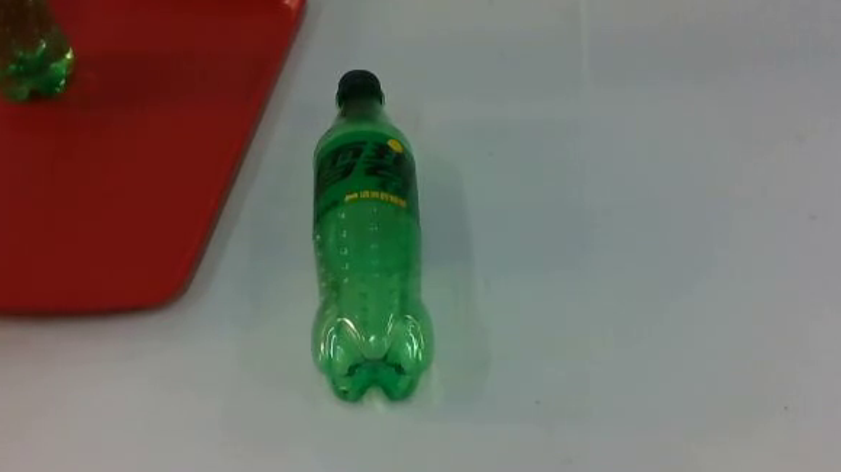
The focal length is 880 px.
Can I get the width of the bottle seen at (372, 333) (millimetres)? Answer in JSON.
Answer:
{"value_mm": 58}
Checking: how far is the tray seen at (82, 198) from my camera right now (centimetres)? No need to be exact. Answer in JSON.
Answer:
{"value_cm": 57}
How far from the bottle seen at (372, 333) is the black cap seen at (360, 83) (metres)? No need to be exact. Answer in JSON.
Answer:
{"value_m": 0.21}
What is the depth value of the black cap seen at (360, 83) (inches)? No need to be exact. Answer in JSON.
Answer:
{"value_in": 23}
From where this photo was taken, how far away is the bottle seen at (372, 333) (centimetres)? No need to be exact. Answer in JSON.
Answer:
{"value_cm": 44}
